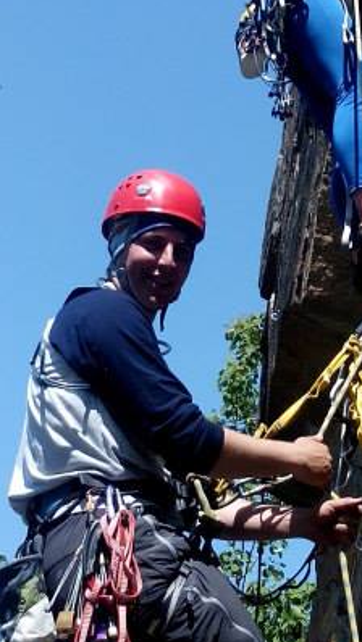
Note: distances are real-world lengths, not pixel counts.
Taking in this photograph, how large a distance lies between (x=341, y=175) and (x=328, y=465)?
2142 mm

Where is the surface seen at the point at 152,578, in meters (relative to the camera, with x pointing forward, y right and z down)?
(3.40, -0.06, 0.57)

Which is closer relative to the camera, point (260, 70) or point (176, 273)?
point (176, 273)

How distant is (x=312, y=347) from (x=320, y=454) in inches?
160

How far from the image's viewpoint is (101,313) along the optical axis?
146 inches

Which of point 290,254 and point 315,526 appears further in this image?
point 290,254

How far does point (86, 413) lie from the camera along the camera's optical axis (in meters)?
3.67

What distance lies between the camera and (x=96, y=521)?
3475 millimetres

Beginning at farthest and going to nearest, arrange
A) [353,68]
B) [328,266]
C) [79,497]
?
[328,266]
[353,68]
[79,497]

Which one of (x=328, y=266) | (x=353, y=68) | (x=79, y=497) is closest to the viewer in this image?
(x=79, y=497)

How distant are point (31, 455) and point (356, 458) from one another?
6.82 feet

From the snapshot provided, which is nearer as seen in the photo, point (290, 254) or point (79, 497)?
point (79, 497)

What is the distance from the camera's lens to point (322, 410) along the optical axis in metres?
7.92

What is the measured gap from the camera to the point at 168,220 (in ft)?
13.3

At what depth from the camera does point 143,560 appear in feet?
11.2

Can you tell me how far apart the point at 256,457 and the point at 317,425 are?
425 centimetres

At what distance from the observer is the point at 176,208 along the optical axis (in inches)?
161

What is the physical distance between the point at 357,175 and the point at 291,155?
9.74ft

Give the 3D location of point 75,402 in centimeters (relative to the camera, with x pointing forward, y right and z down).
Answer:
(368, -25, 19)

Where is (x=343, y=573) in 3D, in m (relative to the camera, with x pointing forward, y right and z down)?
(3.64, 0.39, 0.60)

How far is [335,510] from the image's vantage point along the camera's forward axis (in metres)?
3.78

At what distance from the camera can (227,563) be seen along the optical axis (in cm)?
1008

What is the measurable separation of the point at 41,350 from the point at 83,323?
0.19 metres
